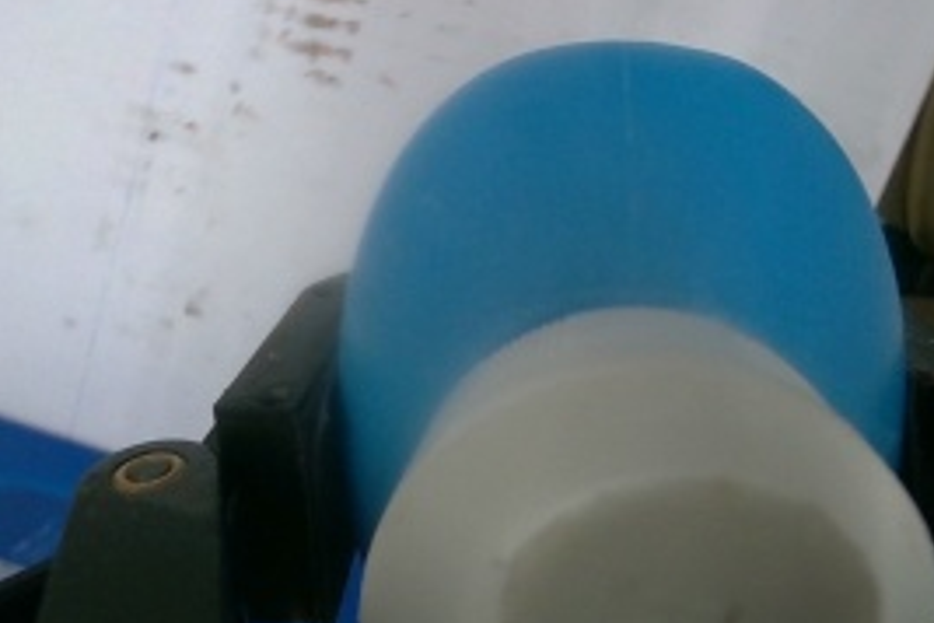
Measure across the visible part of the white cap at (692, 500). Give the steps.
Physical span: about 4.0 cm
Edges: (393, 500), (907, 500)
Span in the image = 907 - 393 = 514 px
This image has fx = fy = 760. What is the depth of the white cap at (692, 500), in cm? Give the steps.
Depth = focal length * physical span / span in the image = 760 * 4.0 / 514 = 5.9 cm
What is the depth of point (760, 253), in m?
0.076
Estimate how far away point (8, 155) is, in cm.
32.6
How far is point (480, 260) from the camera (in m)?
0.078
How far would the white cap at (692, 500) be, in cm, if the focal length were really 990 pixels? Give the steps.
Depth = focal length * physical span / span in the image = 990 * 4.0 / 514 = 7.7 cm
